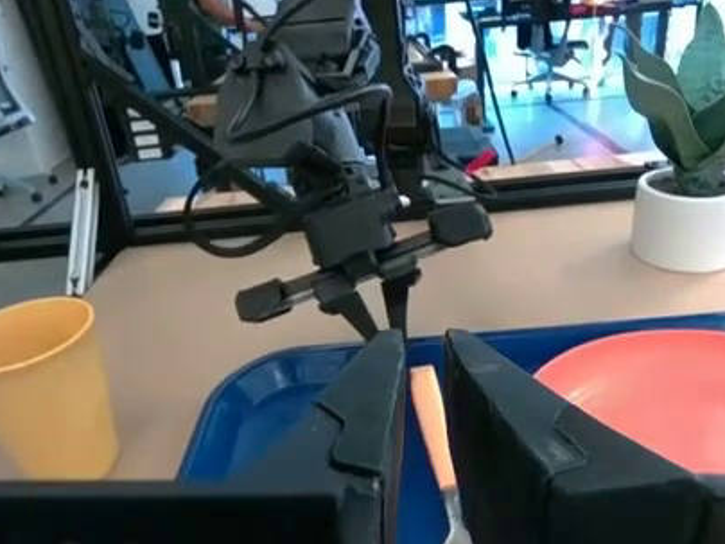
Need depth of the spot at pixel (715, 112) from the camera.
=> Around 18.3 in.
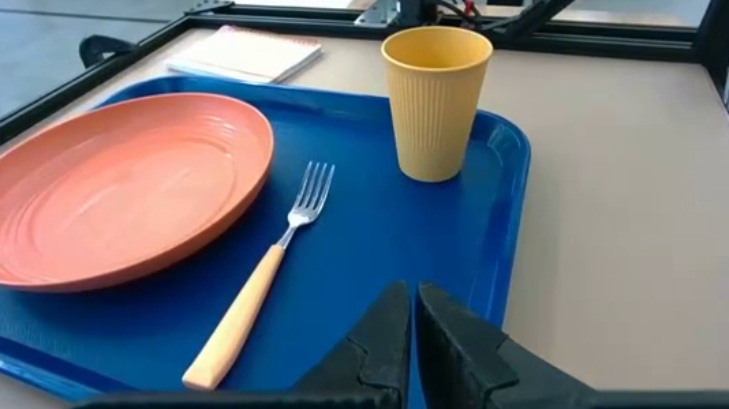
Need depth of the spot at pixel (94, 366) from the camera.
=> Around 10.7 in.
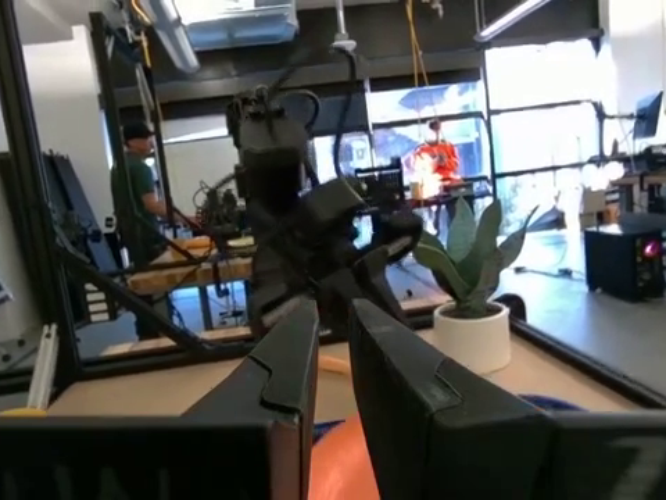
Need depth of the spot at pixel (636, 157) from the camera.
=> Around 142.9 in.
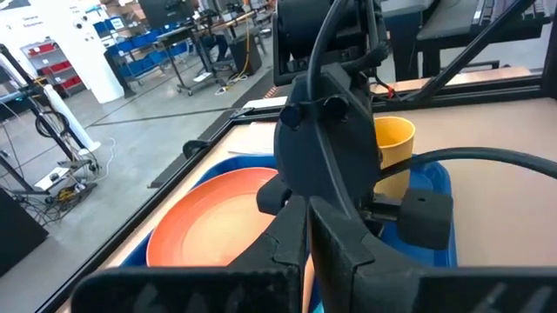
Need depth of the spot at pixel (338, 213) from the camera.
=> Around 3.4 in.
